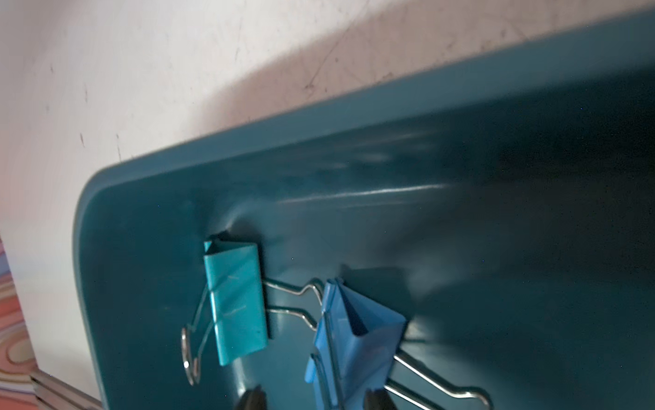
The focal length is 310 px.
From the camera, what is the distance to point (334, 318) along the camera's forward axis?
0.389 feet

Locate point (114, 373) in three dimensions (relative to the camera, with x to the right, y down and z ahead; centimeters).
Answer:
(-9.9, 7.4, 13.8)

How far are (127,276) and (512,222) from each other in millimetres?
160

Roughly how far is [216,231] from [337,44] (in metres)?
0.105

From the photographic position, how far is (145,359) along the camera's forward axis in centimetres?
14.9

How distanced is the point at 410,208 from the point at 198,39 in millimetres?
129

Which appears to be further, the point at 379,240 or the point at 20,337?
the point at 20,337

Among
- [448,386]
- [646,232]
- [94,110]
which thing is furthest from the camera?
[94,110]

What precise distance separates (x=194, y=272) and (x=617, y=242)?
0.174 metres

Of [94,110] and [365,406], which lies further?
[94,110]

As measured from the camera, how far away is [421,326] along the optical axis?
0.117 meters

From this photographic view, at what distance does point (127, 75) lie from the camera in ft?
0.646

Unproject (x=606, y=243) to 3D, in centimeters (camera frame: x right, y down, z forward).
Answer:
(7.7, 1.0, 8.7)

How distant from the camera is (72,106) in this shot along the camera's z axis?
24.3 centimetres

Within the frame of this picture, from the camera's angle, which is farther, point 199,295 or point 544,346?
point 199,295

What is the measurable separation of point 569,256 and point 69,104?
32.2 cm

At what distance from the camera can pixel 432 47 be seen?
105 mm

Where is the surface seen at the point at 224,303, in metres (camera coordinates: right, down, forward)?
(-0.050, 0.044, 0.147)

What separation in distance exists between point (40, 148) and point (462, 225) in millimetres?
370

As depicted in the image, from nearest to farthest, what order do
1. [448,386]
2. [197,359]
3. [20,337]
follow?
[448,386] < [197,359] < [20,337]

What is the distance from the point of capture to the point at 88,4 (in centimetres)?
21.1

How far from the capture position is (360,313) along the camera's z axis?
11.6 centimetres

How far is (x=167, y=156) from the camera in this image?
7.9 centimetres
